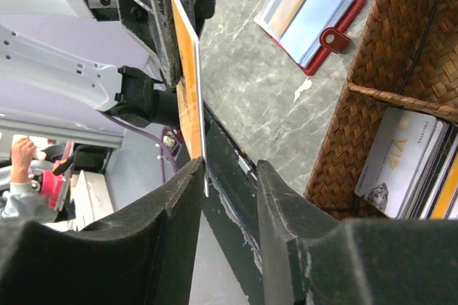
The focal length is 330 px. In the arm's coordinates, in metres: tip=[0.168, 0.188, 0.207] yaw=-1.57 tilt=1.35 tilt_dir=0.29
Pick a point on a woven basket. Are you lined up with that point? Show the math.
Woven basket: pixel (444, 74)
Going straight down, the gripper lands at: (411, 193)
Error right in the picture: about 0.034 m
Error up in the picture: about 0.096 m
Picture right, in the arm's axes = (cos(yaw), sin(yaw)) = (cos(-1.57), sin(-1.57)) = (0.001, -1.000)
Picture up, in the arm's axes = (-sin(yaw), cos(yaw)) = (1.000, 0.001)
Move = error right * picture right + error up * picture up = 0.034 * (0.001, -1.000) + 0.096 * (1.000, 0.001) = (0.096, -0.034) m
Target = tip + move = (0.168, 0.188) + (0.096, -0.034) = (0.264, 0.154) m
Distance to move = sqrt(0.096^2 + (-0.034)^2) = 0.102 m
Lined up (within 0.02 m)? 0.102 >= 0.02, so no
